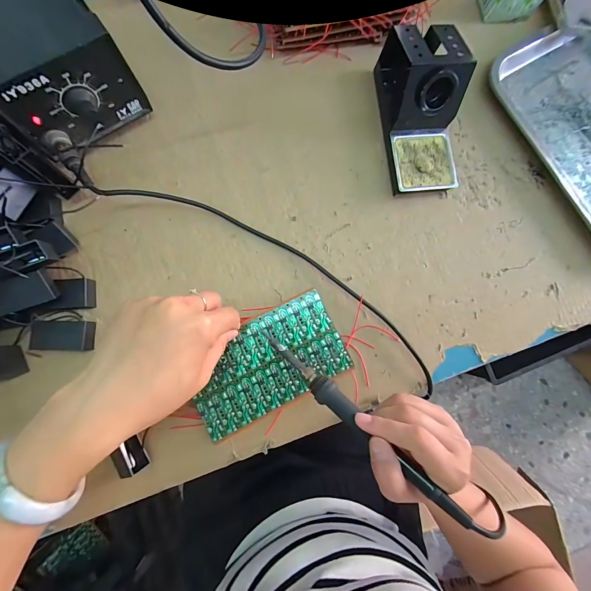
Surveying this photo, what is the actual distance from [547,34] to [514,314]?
360mm

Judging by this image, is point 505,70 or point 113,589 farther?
point 113,589

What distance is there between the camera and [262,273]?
12.46 inches

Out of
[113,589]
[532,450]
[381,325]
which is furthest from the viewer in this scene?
[532,450]

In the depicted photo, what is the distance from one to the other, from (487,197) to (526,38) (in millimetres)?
213

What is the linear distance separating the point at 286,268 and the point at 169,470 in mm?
237

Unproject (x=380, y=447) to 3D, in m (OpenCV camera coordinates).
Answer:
(0.064, 0.114, 0.217)

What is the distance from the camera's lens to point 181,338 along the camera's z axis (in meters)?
0.19

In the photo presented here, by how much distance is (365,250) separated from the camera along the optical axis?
13.01 inches

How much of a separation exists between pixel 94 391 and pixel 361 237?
281 millimetres

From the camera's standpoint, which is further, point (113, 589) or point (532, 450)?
point (532, 450)

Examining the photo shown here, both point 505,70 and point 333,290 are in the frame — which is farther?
point 505,70

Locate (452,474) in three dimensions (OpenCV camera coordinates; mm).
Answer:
(113, 129, 208)

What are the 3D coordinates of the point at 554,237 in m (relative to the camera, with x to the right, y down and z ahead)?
(0.305, -0.068, 0.342)

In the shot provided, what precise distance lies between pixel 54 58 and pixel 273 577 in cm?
49.8

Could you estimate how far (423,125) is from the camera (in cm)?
32.6

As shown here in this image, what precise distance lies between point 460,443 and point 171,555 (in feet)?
2.66

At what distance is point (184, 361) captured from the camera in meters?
0.19

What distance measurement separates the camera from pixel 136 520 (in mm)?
691

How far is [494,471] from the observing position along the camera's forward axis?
2.634 feet

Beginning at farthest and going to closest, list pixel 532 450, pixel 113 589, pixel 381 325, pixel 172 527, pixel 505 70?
pixel 532 450, pixel 172 527, pixel 113 589, pixel 505 70, pixel 381 325

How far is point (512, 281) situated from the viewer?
0.34 meters

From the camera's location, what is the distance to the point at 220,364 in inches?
11.44
